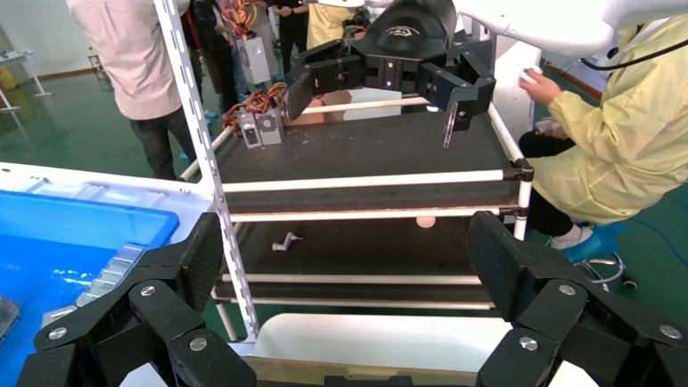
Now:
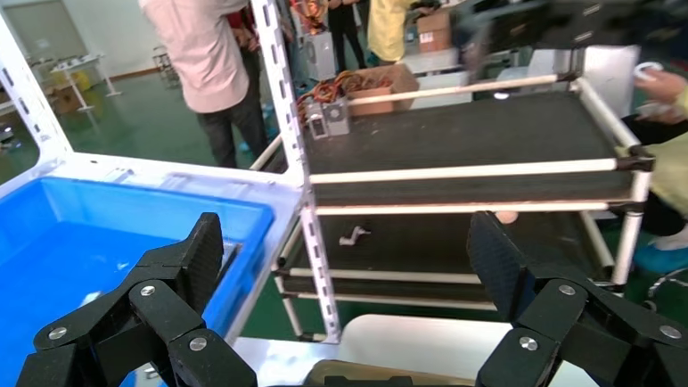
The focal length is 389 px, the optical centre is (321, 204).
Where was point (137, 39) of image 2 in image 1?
[70, 38]
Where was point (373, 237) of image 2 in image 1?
[304, 243]
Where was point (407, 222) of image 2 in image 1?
[338, 227]
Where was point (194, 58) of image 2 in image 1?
[128, 63]
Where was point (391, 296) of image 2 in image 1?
[320, 298]
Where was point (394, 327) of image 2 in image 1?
[307, 324]
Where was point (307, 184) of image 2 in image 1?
[219, 193]
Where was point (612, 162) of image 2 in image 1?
[501, 173]
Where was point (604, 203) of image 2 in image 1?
[497, 209]
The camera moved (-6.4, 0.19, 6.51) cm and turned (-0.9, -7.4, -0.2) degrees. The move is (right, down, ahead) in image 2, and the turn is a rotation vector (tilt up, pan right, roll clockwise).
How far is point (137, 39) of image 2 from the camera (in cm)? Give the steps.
Same point in image 1: (70, 38)
Lens distortion: small
With the camera's turn undone = (70, 38) rotated by (0.9, 7.4, 0.2) degrees = (135, 42)
Shift in y = 42 - 39 = 3 px, too small to triangulate
Depth by eye ≈ 541.4 cm
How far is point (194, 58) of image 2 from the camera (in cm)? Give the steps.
Same point in image 1: (128, 63)
Lens distortion: small
With the camera's turn undone = (128, 63) rotated by (0.9, 7.4, 0.2) degrees = (187, 63)
Shift in x = 187 - 194 = -7 px, too small to triangulate
Depth by eye ≈ 198.2 cm
